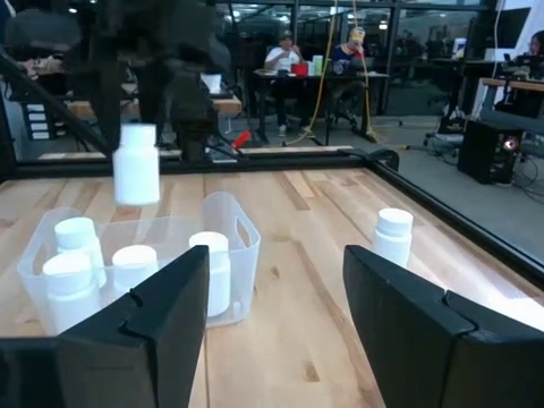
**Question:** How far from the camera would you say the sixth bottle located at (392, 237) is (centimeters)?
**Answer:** Approximately 40.4 centimeters.

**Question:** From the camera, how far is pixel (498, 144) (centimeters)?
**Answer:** Approximately 313.8 centimeters.

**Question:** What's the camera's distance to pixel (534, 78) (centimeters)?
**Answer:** Approximately 326.8 centimeters.

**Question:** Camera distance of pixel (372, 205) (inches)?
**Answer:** Approximately 24.7 inches.

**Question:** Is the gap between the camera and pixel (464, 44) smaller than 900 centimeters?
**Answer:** Yes.

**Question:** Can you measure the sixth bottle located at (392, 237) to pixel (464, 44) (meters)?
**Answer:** Approximately 3.954 meters.

